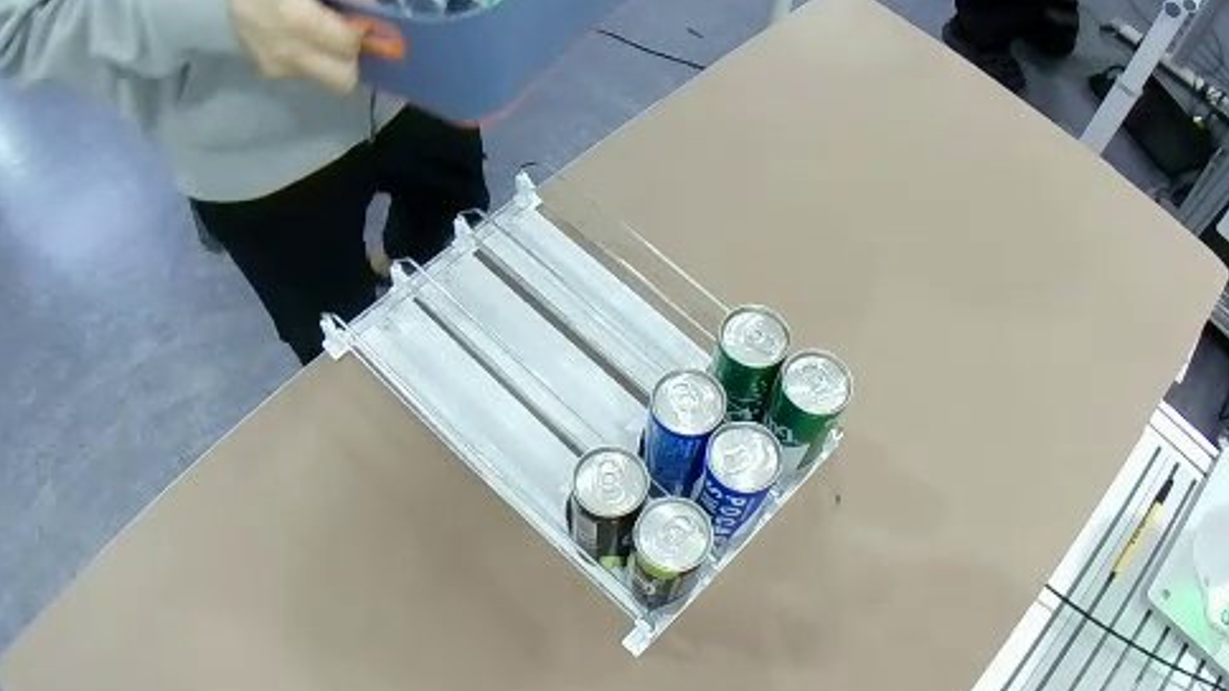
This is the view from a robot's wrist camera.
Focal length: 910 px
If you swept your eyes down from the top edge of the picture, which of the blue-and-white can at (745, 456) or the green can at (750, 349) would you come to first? the green can
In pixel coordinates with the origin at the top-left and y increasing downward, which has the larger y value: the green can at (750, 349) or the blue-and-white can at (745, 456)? the blue-and-white can
